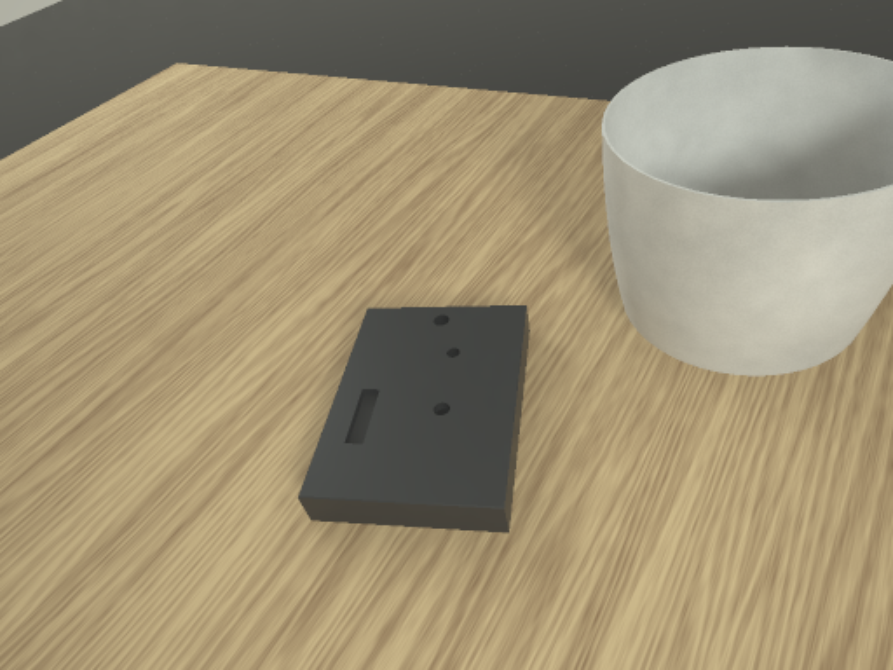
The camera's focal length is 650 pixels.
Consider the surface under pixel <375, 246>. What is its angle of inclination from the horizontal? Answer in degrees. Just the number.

0

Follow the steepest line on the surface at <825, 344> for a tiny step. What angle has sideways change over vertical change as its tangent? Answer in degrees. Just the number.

10

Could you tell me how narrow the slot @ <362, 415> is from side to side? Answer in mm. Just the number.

8

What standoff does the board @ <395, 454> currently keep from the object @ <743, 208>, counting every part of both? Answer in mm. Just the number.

45

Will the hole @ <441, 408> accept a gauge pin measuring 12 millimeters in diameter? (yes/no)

No

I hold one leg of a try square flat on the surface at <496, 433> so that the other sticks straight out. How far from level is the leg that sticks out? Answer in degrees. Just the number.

90

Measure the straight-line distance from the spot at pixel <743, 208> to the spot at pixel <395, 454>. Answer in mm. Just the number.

160

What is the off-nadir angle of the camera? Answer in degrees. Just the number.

47

